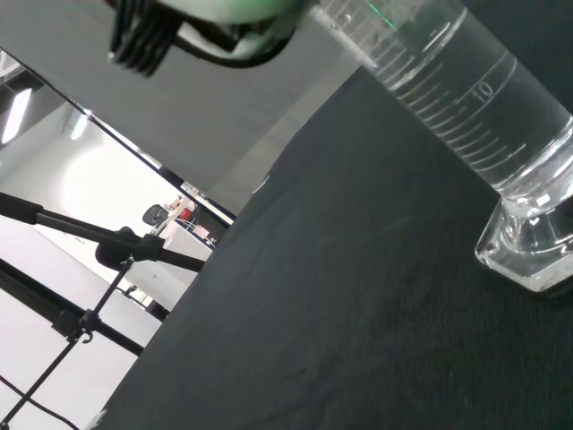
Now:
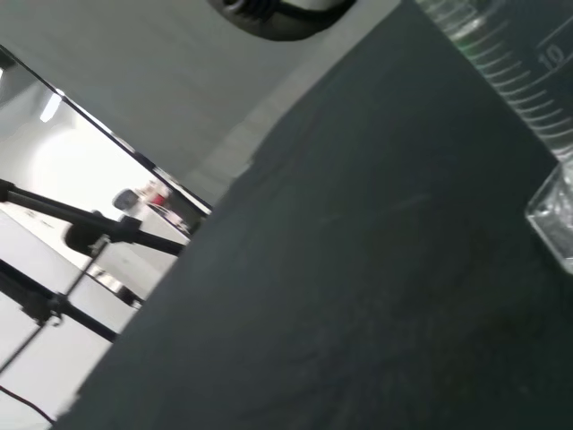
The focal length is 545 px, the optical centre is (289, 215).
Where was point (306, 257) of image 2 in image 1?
[308, 275]
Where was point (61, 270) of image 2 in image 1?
[93, 288]
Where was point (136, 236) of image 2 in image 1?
[159, 254]
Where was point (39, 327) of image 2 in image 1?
[71, 344]
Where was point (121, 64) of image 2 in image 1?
[145, 84]
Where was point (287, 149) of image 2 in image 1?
[300, 166]
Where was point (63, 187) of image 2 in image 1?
[93, 204]
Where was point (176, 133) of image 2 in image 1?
[200, 148]
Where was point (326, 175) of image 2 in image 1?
[330, 194]
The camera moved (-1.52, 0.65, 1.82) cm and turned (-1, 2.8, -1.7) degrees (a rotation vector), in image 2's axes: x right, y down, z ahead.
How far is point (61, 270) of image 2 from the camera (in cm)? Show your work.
In image 1: (93, 288)
Lens distortion: small
Without the rotation = (93, 288) rotated by (1, -2.8, 1.7) degrees = (61, 273)
Disparity in y = 273 - 270 = 3 px, too small to triangulate
Estimated depth ≈ 246.1 cm
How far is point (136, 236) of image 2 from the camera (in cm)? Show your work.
In image 1: (159, 254)
Lens distortion: small
Without the rotation = (159, 254) rotated by (1, -2.8, 1.7) degrees = (130, 241)
Disparity in x = 130 - 136 = -6 px, too small to triangulate
Estimated depth ≈ 76.0 cm
